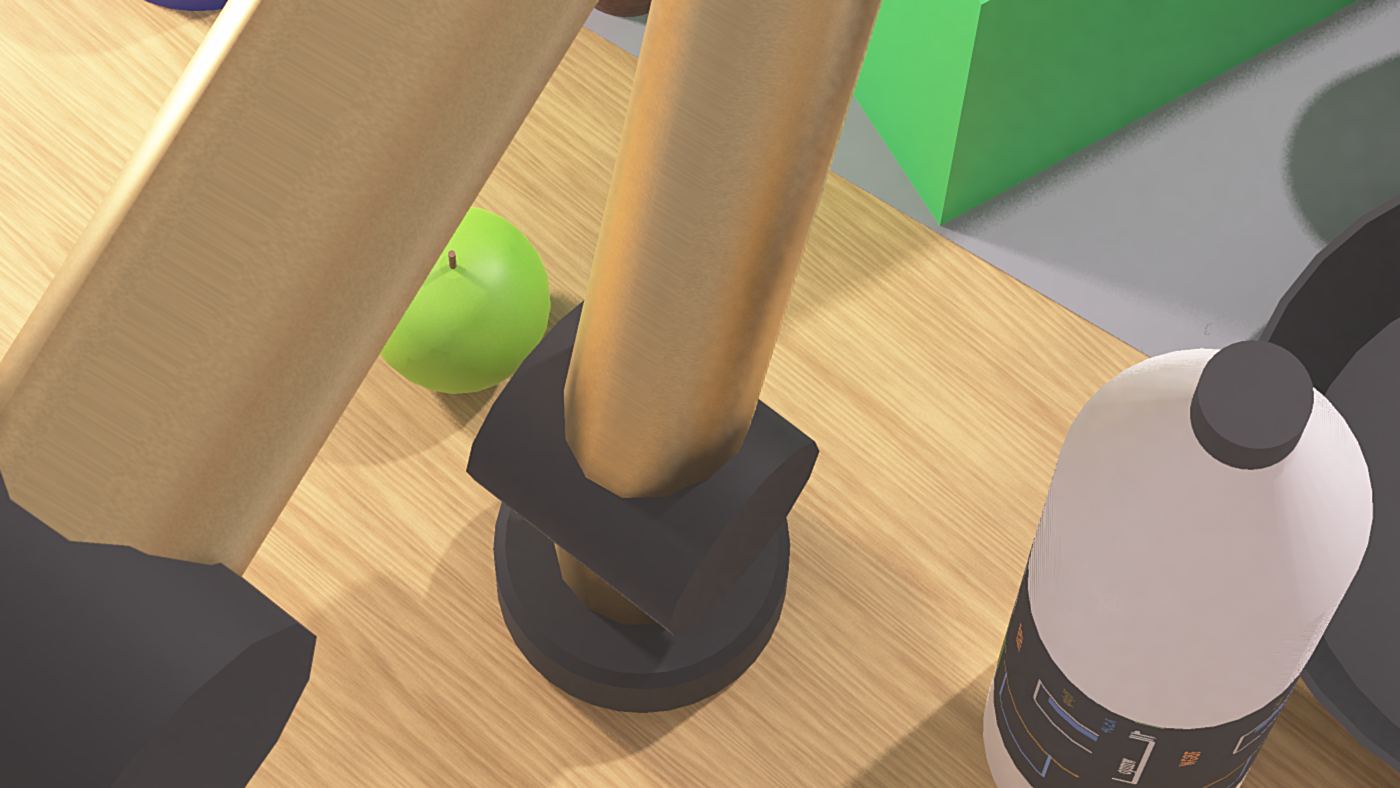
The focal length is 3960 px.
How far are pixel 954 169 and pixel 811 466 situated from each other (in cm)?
15.1

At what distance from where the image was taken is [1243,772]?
4.087 ft

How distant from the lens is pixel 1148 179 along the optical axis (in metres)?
1.382

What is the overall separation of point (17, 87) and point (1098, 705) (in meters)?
0.469

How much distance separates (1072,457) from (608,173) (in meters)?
0.333

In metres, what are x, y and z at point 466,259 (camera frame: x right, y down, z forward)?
(-0.077, -0.044, 1.304)

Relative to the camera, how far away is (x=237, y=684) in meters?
0.681

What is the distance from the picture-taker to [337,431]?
134.4 cm

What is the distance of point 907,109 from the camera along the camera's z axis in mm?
1341

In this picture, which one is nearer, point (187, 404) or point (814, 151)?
point (187, 404)

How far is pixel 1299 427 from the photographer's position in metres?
1.017

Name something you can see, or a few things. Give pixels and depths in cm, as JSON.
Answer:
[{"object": "bottle", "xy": [1178, 575], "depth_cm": 106.3}]

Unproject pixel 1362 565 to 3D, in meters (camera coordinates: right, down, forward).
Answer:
(0.222, 0.058, 1.328)

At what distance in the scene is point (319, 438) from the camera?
0.701 meters

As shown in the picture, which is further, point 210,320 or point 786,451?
point 786,451

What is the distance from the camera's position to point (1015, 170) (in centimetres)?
136.7

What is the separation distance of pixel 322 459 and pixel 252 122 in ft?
2.164
